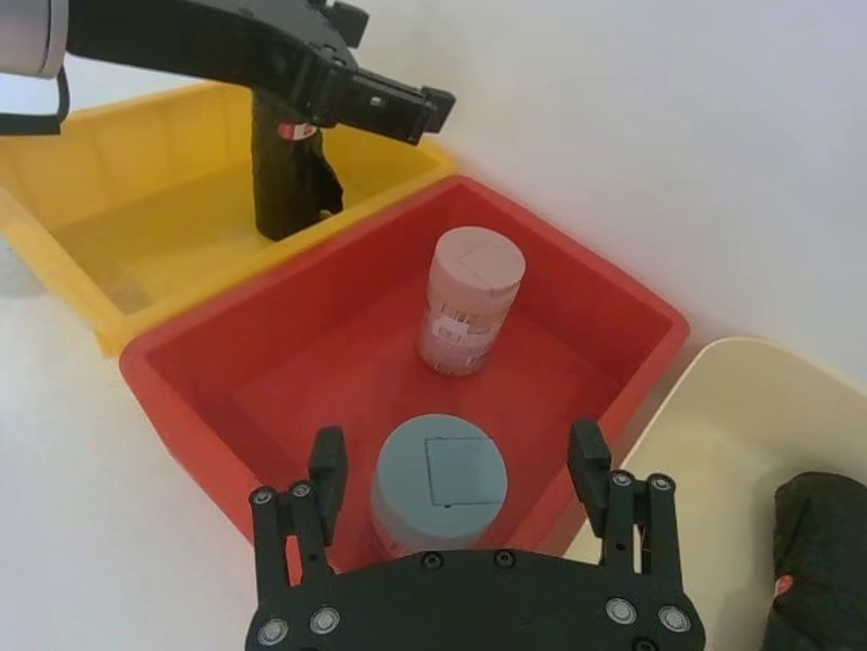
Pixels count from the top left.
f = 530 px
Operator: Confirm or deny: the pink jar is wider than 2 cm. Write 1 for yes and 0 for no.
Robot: 1
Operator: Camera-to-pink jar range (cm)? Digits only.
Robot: 27.8
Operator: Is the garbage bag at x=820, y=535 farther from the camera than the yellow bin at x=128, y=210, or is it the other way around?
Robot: yellow bin
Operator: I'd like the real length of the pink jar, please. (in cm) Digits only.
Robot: 8.8
